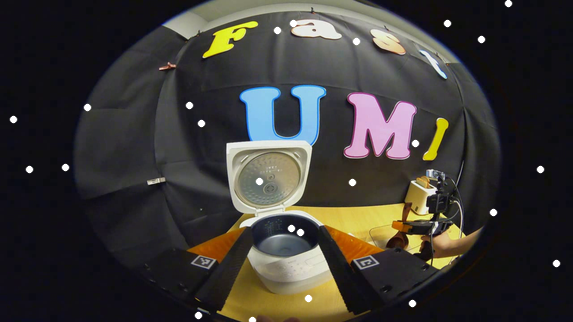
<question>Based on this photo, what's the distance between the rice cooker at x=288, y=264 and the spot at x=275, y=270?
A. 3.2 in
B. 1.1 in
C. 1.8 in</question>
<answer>B.</answer>
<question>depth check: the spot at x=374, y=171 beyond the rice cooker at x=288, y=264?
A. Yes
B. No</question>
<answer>A.</answer>
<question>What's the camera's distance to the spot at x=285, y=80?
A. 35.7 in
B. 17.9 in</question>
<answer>B.</answer>
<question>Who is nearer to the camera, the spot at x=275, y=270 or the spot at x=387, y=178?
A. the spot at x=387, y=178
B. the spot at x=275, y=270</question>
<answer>B.</answer>
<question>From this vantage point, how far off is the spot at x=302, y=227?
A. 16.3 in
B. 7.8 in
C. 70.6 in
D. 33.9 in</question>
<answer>A.</answer>
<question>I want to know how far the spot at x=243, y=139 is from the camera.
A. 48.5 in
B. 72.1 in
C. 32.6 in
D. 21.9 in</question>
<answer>D.</answer>
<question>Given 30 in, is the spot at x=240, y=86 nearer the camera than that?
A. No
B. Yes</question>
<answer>B.</answer>
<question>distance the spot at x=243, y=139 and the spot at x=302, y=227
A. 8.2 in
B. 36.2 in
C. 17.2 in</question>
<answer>C.</answer>
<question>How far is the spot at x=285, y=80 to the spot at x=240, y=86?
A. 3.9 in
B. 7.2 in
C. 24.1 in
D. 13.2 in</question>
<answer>B.</answer>
